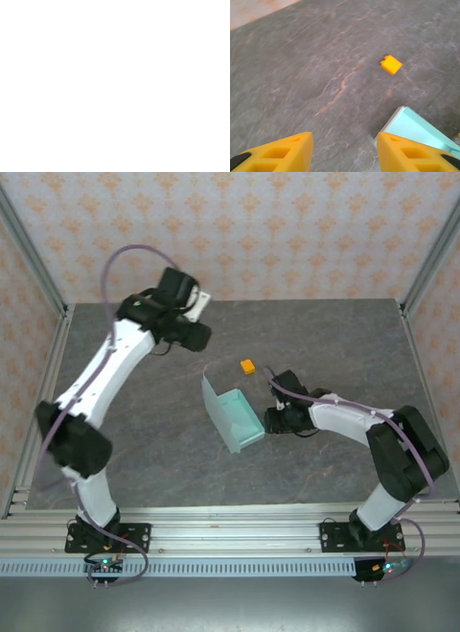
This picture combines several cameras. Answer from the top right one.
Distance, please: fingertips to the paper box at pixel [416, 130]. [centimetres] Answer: Roughly 29.2 cm
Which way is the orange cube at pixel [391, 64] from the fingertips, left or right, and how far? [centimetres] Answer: 11.1 cm right
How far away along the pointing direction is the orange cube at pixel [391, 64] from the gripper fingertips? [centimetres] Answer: Roughly 26.1 cm
